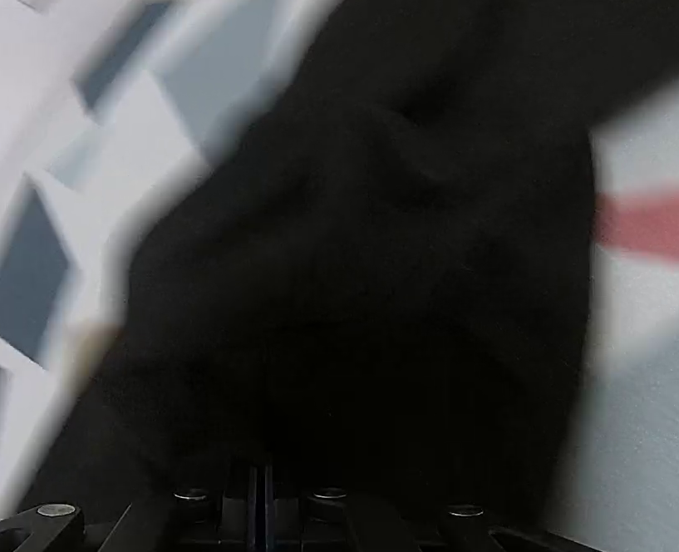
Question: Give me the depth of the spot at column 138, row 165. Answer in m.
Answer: About 0.325 m from the camera.

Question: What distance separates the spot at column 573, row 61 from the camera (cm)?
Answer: Its depth is about 16.9 cm.

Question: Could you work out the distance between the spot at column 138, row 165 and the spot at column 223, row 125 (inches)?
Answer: Looks like 2.4 in.

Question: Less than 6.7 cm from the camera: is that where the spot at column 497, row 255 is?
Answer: no

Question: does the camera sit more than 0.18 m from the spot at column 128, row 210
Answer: yes

